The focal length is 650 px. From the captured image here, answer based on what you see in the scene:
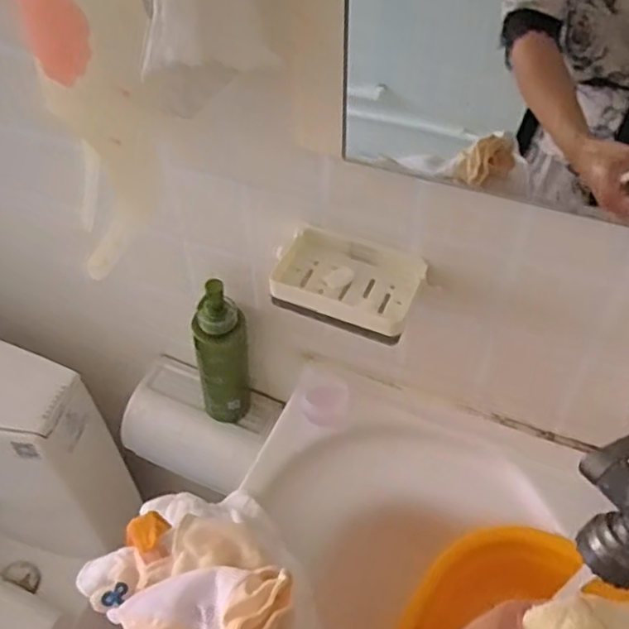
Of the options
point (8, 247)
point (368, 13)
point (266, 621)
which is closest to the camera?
point (266, 621)

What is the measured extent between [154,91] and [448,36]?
1.980 metres

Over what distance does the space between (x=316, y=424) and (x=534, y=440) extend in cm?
24.7

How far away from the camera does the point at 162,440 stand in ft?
3.026

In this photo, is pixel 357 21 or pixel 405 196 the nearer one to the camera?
pixel 405 196

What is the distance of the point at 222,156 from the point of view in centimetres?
63.2

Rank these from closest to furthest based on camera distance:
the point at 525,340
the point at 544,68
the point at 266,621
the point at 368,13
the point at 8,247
1. the point at 266,621
2. the point at 525,340
3. the point at 544,68
4. the point at 8,247
5. the point at 368,13

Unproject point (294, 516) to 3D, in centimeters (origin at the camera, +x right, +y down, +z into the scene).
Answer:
(-2.2, 22.1, 71.3)

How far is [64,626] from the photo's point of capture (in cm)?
102.7

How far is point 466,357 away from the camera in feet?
2.332

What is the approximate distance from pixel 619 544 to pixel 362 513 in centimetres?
33.5

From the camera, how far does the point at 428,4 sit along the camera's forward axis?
2.104m

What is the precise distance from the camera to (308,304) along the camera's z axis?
626 millimetres

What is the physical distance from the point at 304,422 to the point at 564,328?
0.308m

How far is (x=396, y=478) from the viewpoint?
0.733 meters

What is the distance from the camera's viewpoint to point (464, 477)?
729 millimetres

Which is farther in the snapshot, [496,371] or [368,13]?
[368,13]

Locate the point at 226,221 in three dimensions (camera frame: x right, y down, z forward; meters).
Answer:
(-0.098, -0.103, 0.720)

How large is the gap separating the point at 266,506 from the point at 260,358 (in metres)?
0.214

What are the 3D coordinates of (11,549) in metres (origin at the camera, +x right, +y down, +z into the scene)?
(-0.550, 0.426, 1.182)

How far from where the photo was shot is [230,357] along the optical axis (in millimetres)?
817

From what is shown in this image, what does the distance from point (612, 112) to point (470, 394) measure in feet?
1.667

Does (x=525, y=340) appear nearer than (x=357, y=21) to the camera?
Yes
